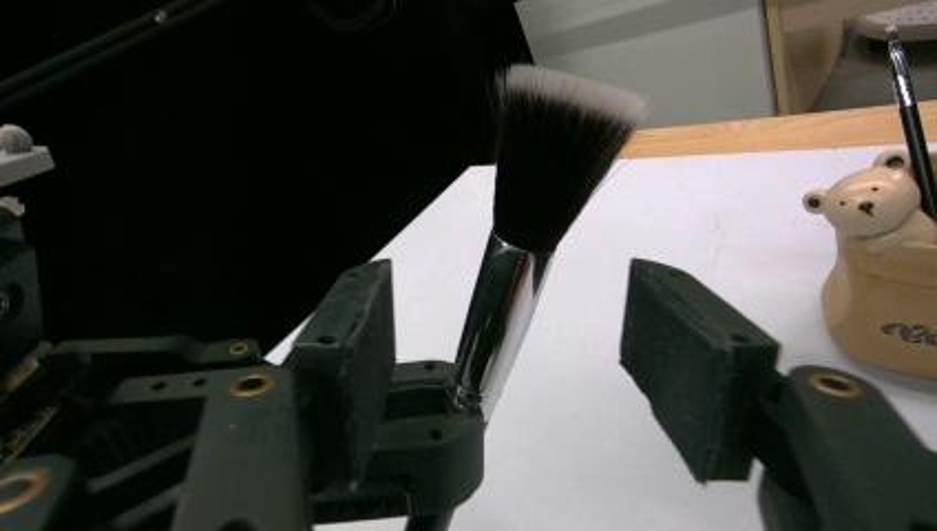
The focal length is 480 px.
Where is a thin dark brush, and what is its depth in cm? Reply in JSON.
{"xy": [566, 116], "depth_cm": 8.0}
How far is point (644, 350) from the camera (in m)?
0.092
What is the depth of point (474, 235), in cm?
50.0
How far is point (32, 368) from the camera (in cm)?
11.5
